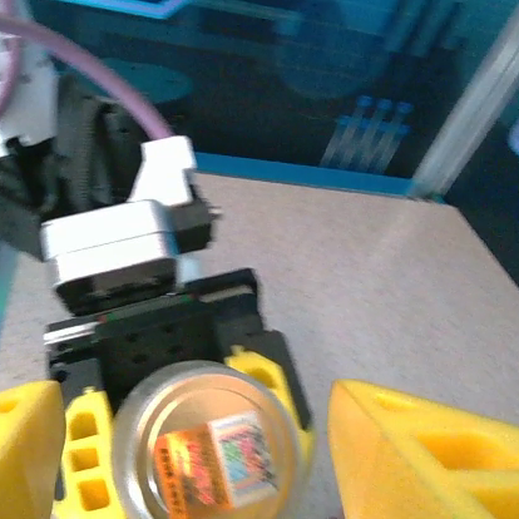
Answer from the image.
the sticker at (213, 465) alignment move from the gripper axis: right by 0.4 cm; down by 3.0 cm
the sticker at (213, 465) forward separation from fingertips along the tool axis: 1.0 cm
